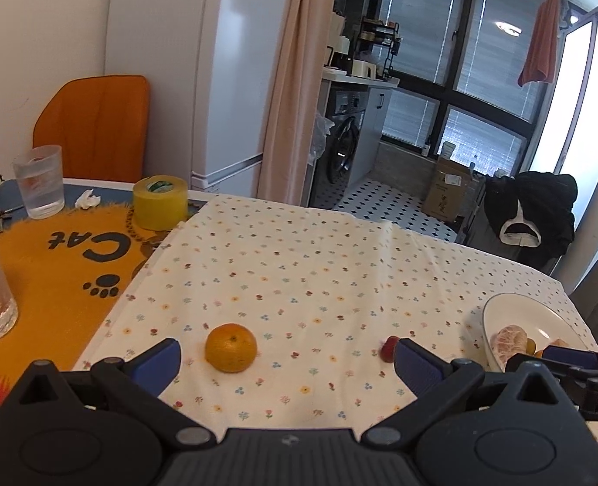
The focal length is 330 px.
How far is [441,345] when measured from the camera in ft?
1.065

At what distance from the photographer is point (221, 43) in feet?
2.461

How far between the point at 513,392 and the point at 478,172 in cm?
288.3

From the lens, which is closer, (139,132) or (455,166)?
(139,132)

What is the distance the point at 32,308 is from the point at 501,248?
4.634 feet

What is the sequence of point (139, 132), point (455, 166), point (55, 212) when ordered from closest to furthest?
point (55, 212) < point (139, 132) < point (455, 166)

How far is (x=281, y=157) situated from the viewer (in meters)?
1.231

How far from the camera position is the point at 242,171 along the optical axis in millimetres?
1121

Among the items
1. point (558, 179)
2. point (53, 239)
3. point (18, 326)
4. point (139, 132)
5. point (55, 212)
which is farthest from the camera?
point (558, 179)

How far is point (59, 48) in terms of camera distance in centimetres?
72.2

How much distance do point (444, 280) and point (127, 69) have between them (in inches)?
43.25

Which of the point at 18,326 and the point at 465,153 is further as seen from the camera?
the point at 465,153

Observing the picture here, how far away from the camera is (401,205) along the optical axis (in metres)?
2.503

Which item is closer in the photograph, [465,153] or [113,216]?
[113,216]

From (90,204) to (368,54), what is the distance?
271.3 centimetres

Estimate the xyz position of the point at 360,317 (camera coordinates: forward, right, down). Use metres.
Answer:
(0.337, 0.066, 0.079)

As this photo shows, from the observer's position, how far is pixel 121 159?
2.729 ft

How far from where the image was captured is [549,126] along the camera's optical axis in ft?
5.764

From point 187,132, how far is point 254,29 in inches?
15.21

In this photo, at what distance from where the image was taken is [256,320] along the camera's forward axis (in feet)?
1.026

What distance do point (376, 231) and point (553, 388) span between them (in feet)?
1.411

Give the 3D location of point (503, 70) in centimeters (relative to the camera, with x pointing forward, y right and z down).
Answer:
(199.7, 167.5, -144.1)

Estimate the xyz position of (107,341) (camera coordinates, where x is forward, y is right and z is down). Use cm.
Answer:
(24.8, -17.4, 8.7)
